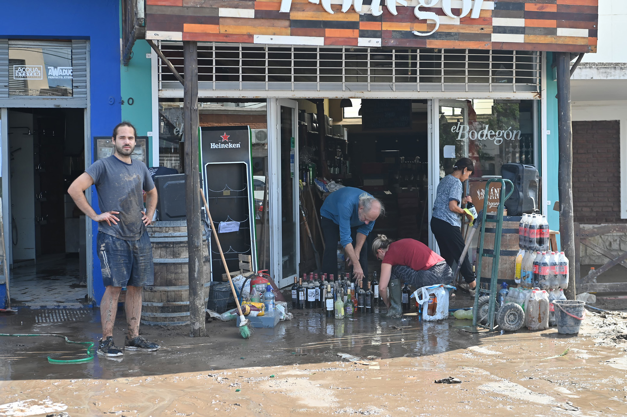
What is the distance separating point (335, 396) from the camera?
4125mm

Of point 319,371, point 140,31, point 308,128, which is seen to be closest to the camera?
point 319,371

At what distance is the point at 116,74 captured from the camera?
7.22 meters

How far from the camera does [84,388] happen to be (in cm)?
432

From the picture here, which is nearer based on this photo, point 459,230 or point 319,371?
point 319,371

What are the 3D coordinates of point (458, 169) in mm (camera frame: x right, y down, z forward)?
(1846, -490, 7516)

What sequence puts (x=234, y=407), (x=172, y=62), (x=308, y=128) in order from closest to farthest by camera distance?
(x=234, y=407) → (x=172, y=62) → (x=308, y=128)

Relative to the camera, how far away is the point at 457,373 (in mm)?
4660

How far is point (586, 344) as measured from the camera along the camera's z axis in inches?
218

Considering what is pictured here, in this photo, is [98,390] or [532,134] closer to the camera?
[98,390]

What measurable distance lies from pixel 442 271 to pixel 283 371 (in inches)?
102

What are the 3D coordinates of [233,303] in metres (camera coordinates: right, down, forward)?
(-0.94, 1.11, 6.95)

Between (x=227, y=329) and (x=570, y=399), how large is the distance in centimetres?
337

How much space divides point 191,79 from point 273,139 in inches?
87.4

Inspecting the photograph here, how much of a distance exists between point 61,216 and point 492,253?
8910 mm

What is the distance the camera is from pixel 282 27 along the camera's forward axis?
6.19 meters

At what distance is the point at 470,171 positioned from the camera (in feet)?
24.8

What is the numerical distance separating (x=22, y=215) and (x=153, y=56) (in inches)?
213

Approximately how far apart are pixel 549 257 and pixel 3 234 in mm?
6288

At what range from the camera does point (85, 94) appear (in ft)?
24.1

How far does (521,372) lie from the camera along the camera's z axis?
4.67m

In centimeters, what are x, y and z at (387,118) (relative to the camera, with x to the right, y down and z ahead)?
(145, -177, 1164)

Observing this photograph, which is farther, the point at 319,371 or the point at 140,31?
the point at 140,31
